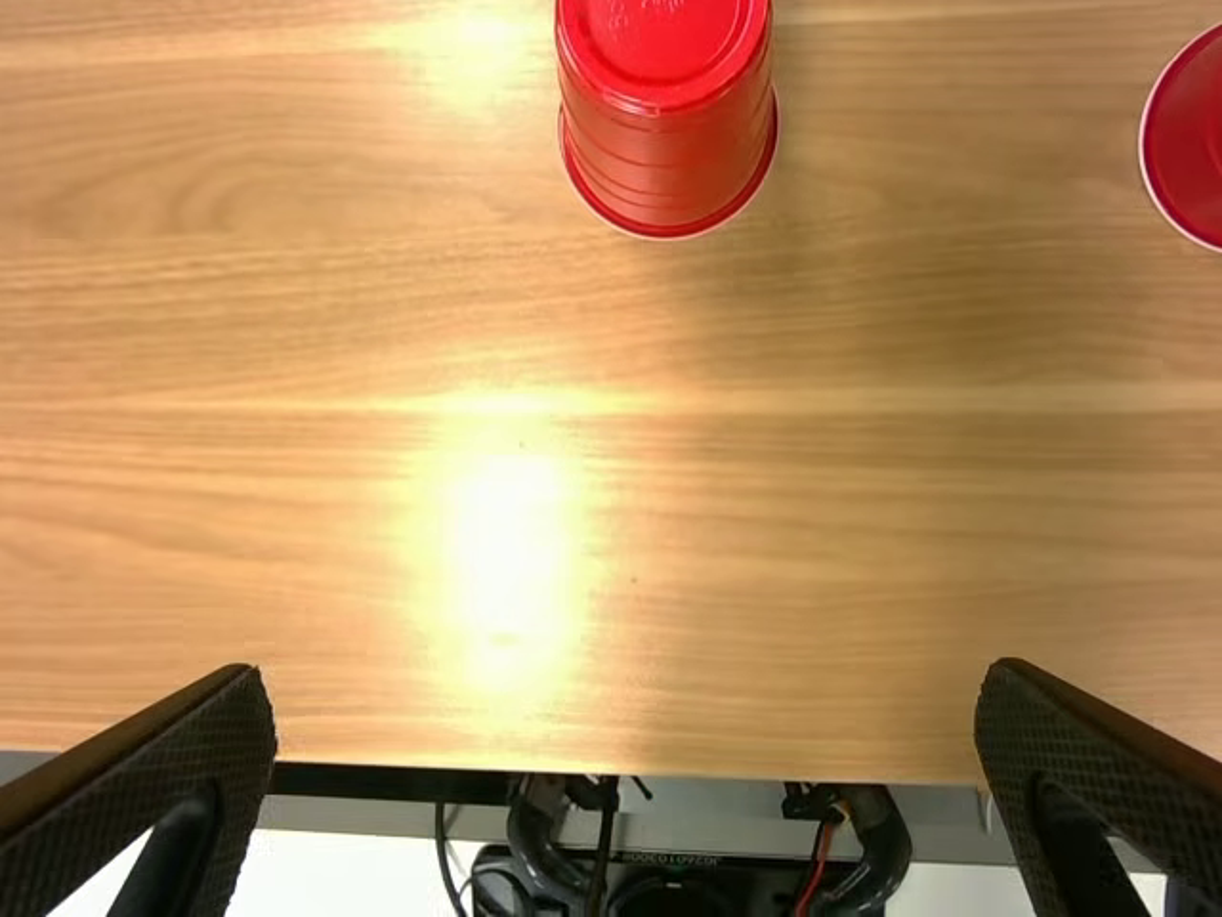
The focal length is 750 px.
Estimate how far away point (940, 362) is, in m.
0.325
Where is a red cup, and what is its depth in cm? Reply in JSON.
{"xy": [1180, 123], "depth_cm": 29.0}
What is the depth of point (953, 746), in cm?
34.3
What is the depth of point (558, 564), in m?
0.348
